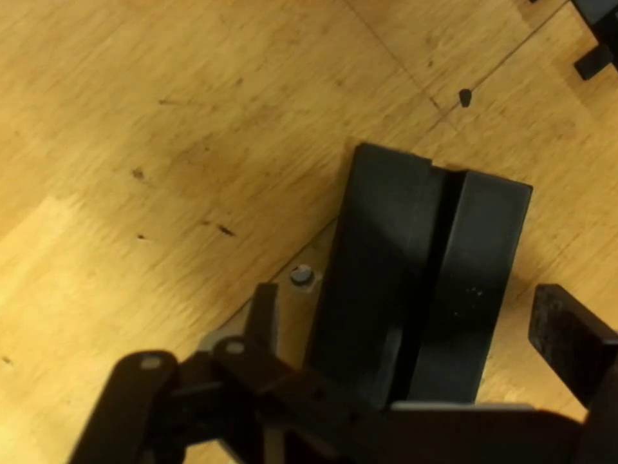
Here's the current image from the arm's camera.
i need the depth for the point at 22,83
167 millimetres
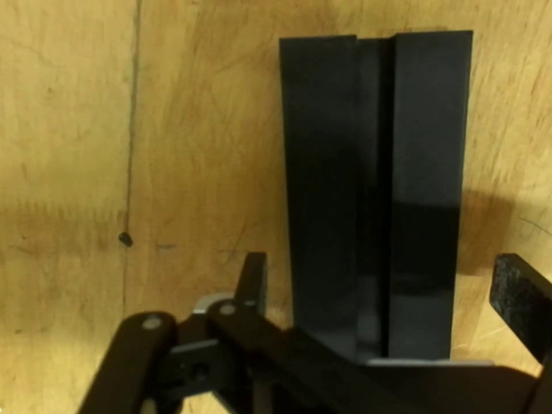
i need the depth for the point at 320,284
164 millimetres
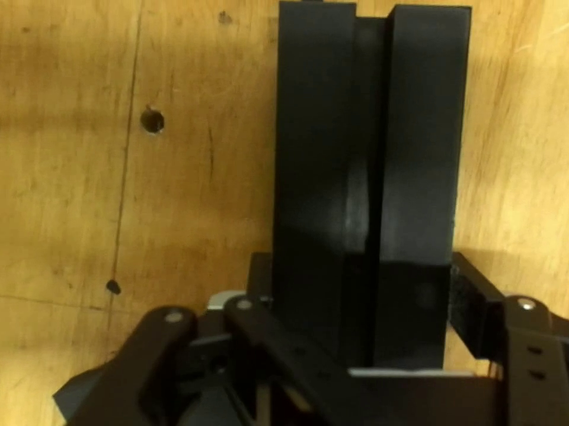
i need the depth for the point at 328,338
156 millimetres
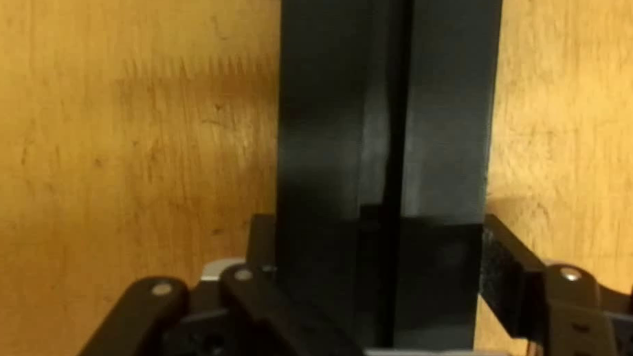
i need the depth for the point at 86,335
181 millimetres
